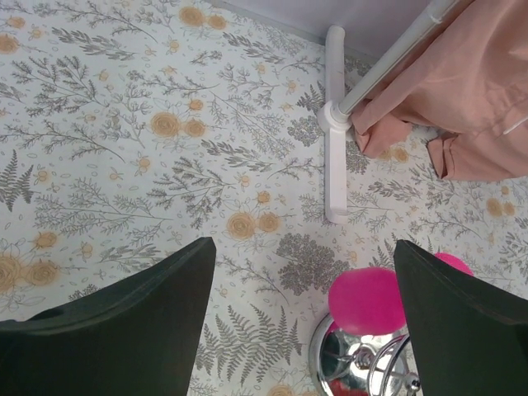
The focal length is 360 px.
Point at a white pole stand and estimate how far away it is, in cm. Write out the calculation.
Position in the image: (334, 124)
Edges: (319, 125), (350, 123)
Size in the image = √((350 − 319)² + (125 − 123)²) = 31 px
True size ≈ 5.2 cm
Distance from the camera = focal length × true size / size in the image = 360 × 5.2 / 31 = 60.4 cm
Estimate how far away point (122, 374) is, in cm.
7.7
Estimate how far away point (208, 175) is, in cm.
50.9
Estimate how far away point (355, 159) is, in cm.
60.8
